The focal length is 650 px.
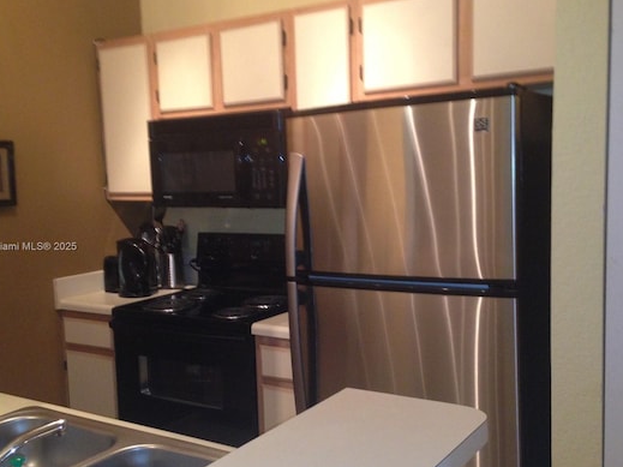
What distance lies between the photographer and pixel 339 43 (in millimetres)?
2526

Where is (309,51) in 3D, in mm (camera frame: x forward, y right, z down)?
(2608, -10, -722)

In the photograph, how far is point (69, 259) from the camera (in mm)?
3042

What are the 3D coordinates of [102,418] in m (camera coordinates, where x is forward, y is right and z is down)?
(1.47, -0.47, 0.42)

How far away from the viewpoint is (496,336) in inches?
72.3

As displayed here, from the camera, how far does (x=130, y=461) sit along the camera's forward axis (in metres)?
1.29

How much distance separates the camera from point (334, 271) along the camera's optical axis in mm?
2110

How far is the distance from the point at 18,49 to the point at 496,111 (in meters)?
2.08

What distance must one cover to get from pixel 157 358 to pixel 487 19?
5.92 ft

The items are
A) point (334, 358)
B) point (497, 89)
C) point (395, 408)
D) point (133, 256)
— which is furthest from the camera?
point (133, 256)

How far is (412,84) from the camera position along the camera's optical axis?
2.38 meters

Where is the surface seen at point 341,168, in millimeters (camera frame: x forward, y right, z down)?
(2054, 94, -203)

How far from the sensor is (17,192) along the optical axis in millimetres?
2803

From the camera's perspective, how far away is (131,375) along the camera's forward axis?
2.78 meters

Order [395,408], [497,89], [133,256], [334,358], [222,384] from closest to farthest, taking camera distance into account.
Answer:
[395,408], [497,89], [334,358], [222,384], [133,256]

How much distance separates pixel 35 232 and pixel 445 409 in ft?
7.77

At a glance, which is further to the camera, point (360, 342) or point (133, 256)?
point (133, 256)

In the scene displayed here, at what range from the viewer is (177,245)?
3292 millimetres

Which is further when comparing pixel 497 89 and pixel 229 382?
pixel 229 382

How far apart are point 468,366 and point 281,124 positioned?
4.10 ft

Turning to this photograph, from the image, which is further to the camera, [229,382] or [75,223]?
[75,223]

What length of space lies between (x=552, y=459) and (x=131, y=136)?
91.2 inches

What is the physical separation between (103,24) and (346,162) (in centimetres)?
180
